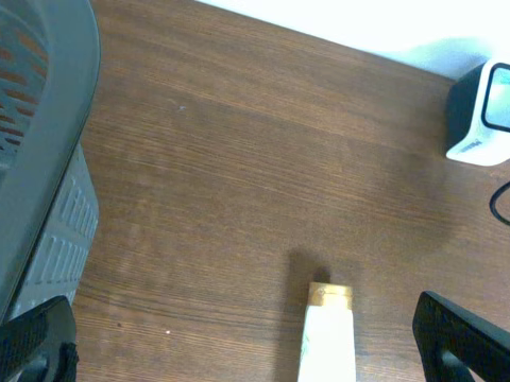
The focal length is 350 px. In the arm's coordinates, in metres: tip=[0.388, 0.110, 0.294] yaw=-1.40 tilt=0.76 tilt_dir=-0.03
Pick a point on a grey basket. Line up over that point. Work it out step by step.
Grey basket: at (3, 53)
Spot straight below the gripper: (194, 298)
Error right in the image ≈ -0.132 m
Error up in the image ≈ 0.142 m
Image right, in the arm's axes = (cos(yaw), sin(yaw)) = (cos(-1.40), sin(-1.40)) = (0.170, -0.985)
Image up, in the arm's axes = (-sin(yaw), cos(yaw)) = (0.985, 0.170)
Move = error right × image right + error up × image up = -0.132 × (0.170, -0.985) + 0.142 × (0.985, 0.170) = (0.117, 0.154) m
Goal = tip + move = (0.388, 0.110) + (0.117, 0.154) = (0.505, 0.264) m
Length of the move = √(0.117² + 0.154²) = 0.193 m
Lined up to begin with (within 0.02 m)? 0.193 ≥ 0.02, so no
